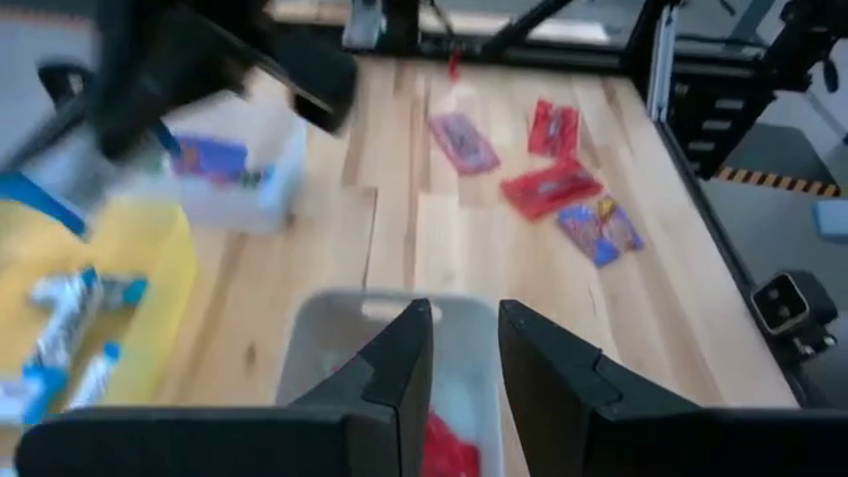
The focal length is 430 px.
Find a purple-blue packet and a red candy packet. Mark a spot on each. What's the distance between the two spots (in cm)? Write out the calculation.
Purple-blue packet: at (596, 224), depth: about 45.2 cm
Red candy packet: at (546, 190), depth: about 48.3 cm
Offset in the image plane: about 6.0 cm
Depth offset = 48.3 - 45.2 = 3.1 cm
Distance = sqrt(offset in the image plane^2 + depth offset^2) = sqrt(6.0^2 + 3.1^2) = 6.8 cm
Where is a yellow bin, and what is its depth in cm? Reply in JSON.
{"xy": [139, 244], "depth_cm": 38.1}
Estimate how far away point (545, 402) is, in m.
0.075
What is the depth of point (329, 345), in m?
0.324
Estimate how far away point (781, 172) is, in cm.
189.2
